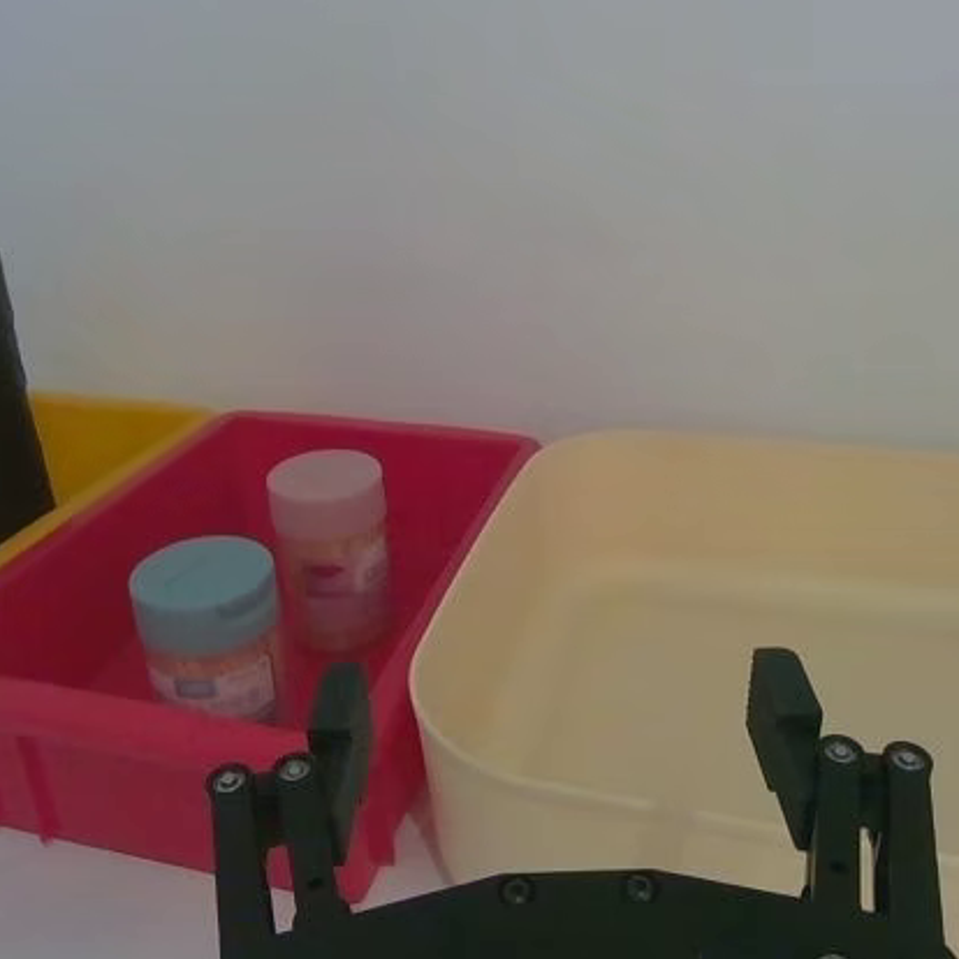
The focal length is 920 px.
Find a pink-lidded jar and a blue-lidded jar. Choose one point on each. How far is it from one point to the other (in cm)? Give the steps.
Pink-lidded jar: at (327, 501), depth ≈ 37.9 cm
Blue-lidded jar: at (205, 598), depth ≈ 31.0 cm
Difference across the image ≈ 4.2 cm
Depth difference = 37.9 - 31.0 = 6.9 cm
Straight-line distance = √(difference across the image² + depth difference²) = √(4.2² + 6.9²) = 8.1 cm
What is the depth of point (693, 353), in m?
0.495
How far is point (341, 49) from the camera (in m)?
0.474
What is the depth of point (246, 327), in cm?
55.7
